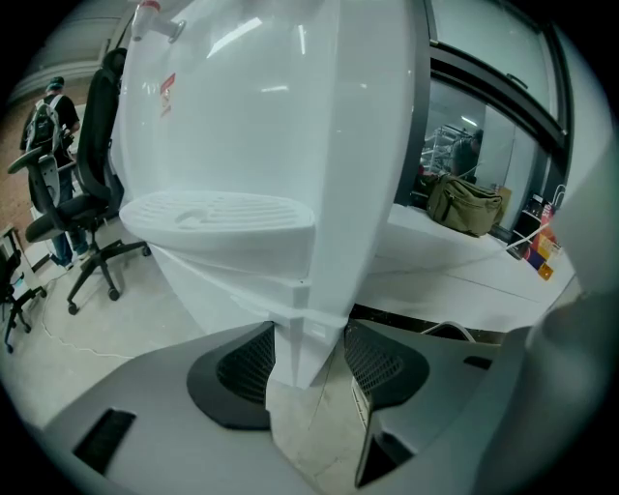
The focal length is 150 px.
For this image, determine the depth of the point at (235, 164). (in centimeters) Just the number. 9.6
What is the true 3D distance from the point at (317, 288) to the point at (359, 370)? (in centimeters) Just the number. 7.3
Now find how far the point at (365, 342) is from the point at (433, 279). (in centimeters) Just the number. 40.7
